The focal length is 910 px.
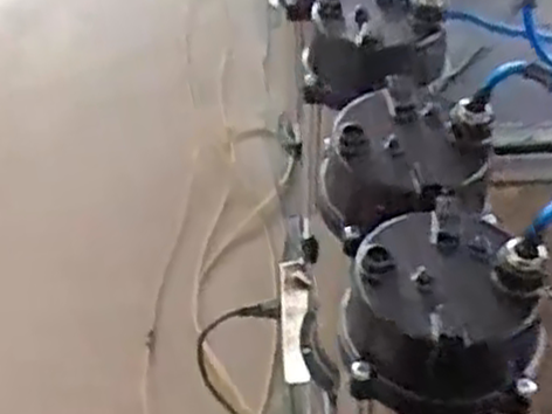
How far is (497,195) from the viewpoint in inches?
41.61

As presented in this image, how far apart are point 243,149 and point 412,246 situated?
5.955 ft

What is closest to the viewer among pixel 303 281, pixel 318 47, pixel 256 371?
pixel 318 47

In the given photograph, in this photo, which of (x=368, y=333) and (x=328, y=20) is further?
(x=328, y=20)

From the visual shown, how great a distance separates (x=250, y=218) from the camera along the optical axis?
2006 mm

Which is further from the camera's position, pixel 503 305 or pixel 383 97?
pixel 383 97

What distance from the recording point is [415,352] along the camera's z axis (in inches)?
21.53

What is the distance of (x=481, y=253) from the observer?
1.894 feet

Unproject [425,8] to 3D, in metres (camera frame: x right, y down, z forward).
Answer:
(0.123, -0.165, 0.770)

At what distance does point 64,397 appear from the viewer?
6.544ft

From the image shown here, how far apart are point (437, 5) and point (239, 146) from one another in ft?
5.385

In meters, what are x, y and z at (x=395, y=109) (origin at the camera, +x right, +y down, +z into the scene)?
(0.086, -0.071, 0.669)

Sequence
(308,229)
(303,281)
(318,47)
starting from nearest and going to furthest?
(318,47) < (308,229) < (303,281)

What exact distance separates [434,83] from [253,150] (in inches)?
64.00

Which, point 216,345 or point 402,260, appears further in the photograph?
point 216,345

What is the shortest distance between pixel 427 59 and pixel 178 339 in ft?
4.017

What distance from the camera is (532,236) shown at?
544mm

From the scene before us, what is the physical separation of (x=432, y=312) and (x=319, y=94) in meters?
0.312

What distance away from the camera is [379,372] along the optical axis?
0.565m

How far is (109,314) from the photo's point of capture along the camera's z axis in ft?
6.189

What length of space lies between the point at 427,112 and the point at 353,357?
20.8cm

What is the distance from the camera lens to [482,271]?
57.2cm

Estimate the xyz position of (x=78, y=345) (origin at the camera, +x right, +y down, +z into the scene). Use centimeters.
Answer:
(-42.8, 30.2, 195.1)
